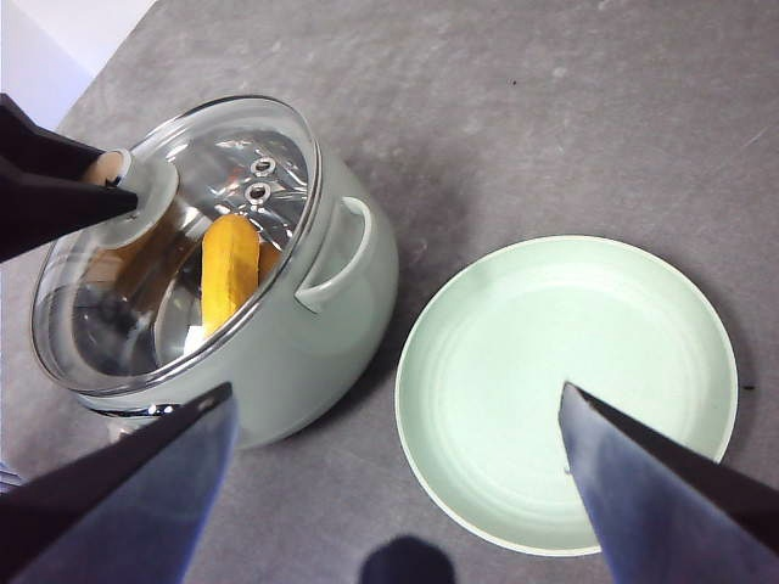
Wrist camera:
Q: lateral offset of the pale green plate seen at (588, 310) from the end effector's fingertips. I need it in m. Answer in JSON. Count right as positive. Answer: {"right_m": 0.125}
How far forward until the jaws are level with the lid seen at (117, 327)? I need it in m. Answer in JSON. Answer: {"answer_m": 0.269}
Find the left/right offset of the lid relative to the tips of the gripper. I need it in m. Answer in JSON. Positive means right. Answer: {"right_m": -0.216}
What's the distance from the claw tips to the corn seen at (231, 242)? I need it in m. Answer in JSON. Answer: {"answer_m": 0.334}
